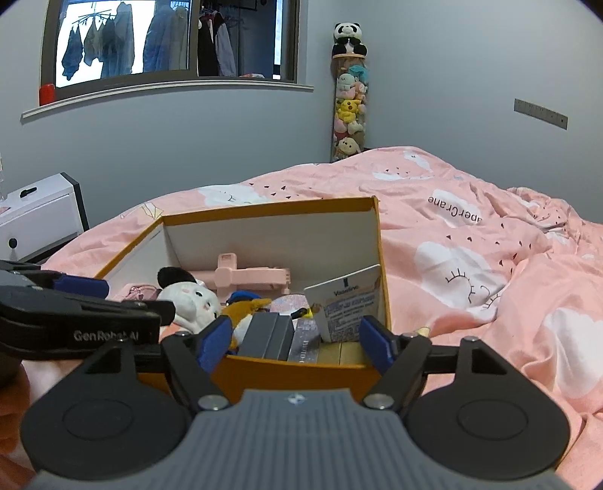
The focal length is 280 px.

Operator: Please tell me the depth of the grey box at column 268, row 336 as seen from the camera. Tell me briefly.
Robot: Maybe 0.215 meters.
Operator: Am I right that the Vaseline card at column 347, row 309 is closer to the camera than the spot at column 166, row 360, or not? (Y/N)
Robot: N
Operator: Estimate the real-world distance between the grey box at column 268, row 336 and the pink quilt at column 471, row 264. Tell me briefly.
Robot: 0.357 meters
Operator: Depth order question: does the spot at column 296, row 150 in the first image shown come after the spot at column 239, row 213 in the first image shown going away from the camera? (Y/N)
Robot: Y
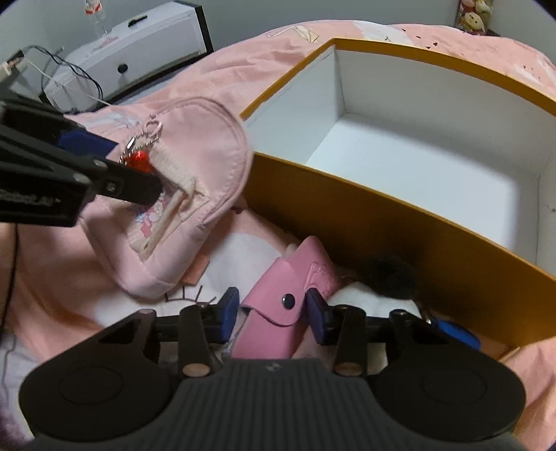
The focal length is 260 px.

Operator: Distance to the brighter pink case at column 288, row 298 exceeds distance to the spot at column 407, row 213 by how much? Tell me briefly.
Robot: By about 0.022 meters.
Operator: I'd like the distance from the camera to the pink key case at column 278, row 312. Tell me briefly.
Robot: 0.130 meters from the camera.
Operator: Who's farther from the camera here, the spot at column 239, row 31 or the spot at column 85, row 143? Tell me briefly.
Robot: The spot at column 239, row 31, I'd say.
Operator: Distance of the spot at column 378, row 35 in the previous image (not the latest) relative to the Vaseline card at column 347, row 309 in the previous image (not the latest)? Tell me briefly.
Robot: About 2.514 meters.
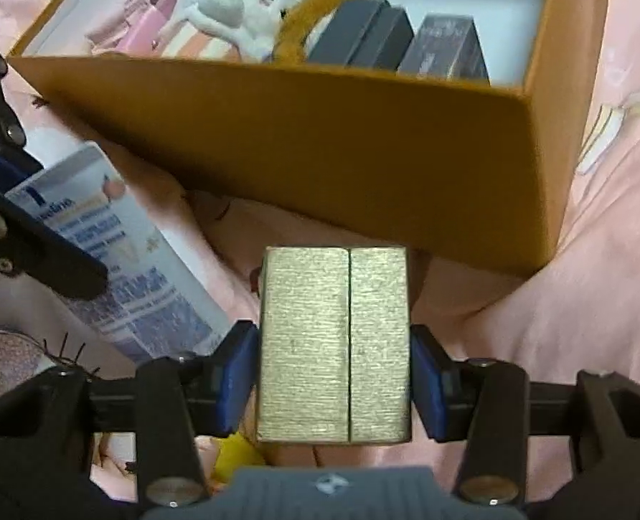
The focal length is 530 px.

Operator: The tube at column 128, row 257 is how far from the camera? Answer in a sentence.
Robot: It's about 0.172 meters away.
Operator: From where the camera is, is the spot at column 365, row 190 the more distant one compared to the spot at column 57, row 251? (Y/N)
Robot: Y
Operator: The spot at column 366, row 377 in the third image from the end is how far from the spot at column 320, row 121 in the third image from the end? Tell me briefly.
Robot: roughly 2.323 meters
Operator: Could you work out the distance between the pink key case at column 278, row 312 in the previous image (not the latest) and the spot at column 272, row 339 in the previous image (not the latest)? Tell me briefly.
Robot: Estimated: 0.015 meters.
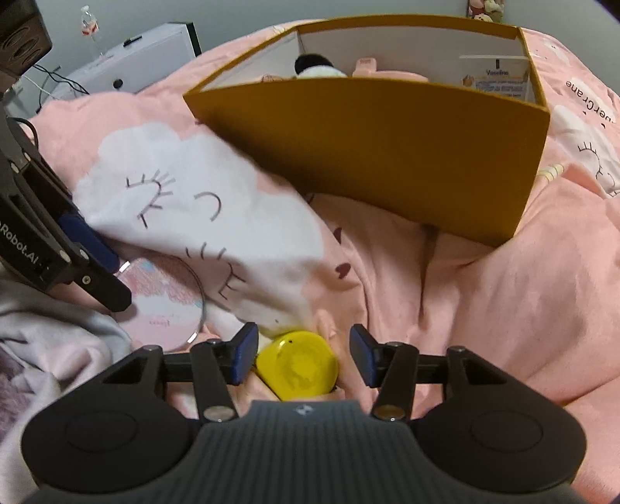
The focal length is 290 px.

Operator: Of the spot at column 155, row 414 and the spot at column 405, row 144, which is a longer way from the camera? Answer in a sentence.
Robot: I'd go with the spot at column 405, row 144.
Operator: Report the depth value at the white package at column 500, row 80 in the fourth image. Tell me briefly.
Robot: Roughly 0.138 meters from the viewpoint.
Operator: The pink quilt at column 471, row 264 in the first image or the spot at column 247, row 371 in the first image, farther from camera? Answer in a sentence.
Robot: My answer is the pink quilt at column 471, row 264 in the first image.
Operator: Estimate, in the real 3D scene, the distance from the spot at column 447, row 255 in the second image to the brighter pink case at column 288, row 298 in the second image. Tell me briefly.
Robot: About 0.090 meters apart.
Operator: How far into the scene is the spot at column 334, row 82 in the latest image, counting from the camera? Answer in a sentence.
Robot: The spot at column 334, row 82 in the latest image sits about 0.147 meters away.
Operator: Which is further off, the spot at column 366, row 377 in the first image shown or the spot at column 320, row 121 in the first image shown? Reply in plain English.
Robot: The spot at column 320, row 121 in the first image shown, I'd say.
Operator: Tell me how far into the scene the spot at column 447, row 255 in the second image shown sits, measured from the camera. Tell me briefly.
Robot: About 0.115 meters.
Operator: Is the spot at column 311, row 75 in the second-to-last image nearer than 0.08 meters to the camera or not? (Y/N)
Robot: N
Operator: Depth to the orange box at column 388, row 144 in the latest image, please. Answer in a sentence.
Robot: The depth is 0.168 meters.
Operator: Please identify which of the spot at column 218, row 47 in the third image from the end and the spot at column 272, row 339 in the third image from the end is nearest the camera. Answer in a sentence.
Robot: Pretty sure it's the spot at column 272, row 339 in the third image from the end.
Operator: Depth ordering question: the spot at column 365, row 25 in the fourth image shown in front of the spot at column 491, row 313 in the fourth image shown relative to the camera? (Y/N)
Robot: N
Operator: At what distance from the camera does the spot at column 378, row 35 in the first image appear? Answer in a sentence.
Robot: Its depth is about 1.759 meters.
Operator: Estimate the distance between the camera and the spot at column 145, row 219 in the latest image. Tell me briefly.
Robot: Roughly 0.178 meters.
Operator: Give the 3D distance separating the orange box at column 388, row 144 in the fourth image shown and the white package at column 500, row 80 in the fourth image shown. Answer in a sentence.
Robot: It's about 0.104 meters.
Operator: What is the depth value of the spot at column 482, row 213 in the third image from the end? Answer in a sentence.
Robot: The spot at column 482, row 213 in the third image from the end sits about 0.205 meters away.
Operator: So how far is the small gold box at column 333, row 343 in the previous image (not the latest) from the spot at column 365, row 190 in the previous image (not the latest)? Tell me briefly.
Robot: 0.084 meters
